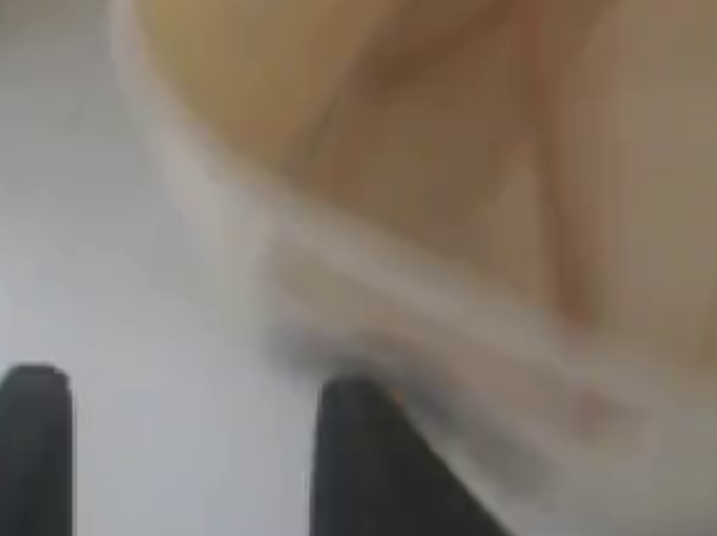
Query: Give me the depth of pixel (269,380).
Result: Approximately 34.8 cm
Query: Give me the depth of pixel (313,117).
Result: Approximately 35.6 cm
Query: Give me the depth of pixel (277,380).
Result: Approximately 34.8 cm
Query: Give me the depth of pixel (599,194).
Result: Approximately 36.1 cm
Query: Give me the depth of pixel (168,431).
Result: Approximately 34.0 cm
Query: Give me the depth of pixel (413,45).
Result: Approximately 37.7 cm
